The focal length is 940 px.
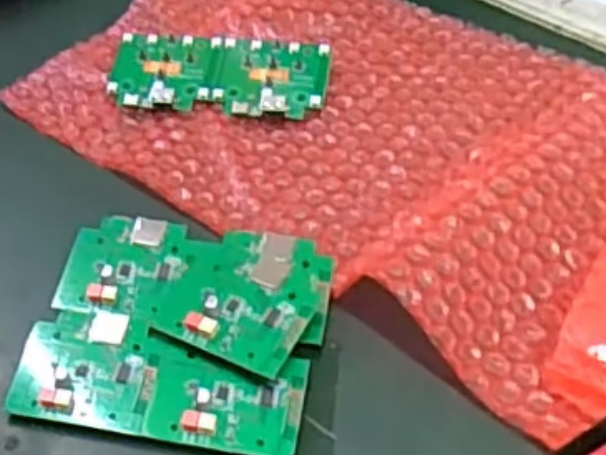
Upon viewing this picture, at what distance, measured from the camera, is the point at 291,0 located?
1.790ft

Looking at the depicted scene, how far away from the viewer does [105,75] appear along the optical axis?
50.4 cm

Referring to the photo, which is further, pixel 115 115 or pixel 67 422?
pixel 115 115

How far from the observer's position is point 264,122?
1.581 ft

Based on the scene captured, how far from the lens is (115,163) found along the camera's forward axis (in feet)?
1.524

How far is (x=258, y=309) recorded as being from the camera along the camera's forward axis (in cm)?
38.5

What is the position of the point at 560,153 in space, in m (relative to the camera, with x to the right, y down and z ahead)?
(0.112, -0.033, 0.438)

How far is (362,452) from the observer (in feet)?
1.193

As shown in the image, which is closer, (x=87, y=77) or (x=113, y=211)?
(x=113, y=211)

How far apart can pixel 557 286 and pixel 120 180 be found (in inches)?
8.04

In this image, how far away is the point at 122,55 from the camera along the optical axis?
20.05 inches

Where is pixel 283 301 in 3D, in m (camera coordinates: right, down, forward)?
(-0.009, 0.030, 0.387)

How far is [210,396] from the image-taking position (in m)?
0.367

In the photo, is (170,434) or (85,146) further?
(85,146)

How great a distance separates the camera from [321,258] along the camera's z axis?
1.364 ft

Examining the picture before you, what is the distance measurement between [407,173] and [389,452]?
0.144m

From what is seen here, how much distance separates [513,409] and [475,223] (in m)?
0.077

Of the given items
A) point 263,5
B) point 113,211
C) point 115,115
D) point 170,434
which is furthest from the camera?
point 263,5

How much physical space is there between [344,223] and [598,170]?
112 millimetres

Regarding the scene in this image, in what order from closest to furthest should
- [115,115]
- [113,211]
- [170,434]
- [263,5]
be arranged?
[170,434]
[113,211]
[115,115]
[263,5]

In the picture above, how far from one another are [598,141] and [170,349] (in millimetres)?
216

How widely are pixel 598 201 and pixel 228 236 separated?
160 mm

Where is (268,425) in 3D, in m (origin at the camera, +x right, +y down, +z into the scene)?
(-0.014, 0.075, 0.360)
